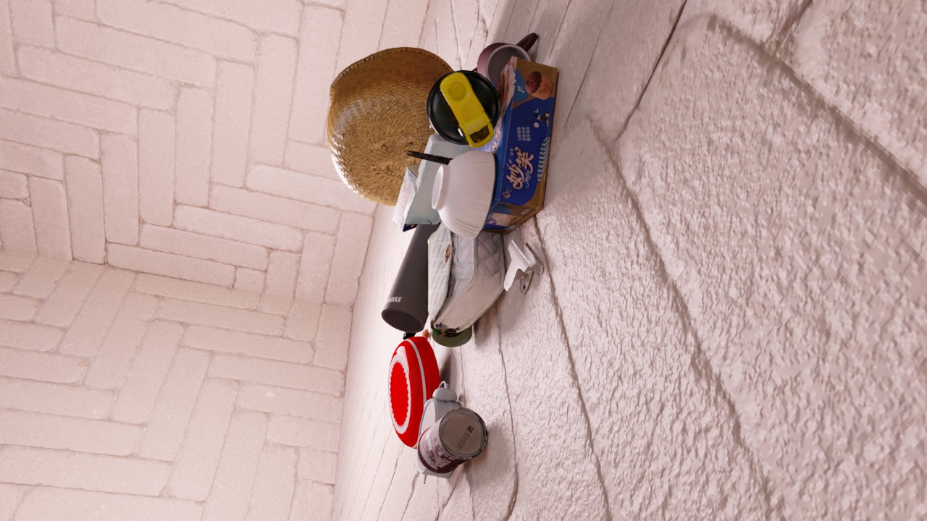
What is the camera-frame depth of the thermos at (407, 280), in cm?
125.9
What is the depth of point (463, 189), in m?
0.84
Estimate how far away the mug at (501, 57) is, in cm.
104.6
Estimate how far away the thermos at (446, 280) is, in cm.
112.7
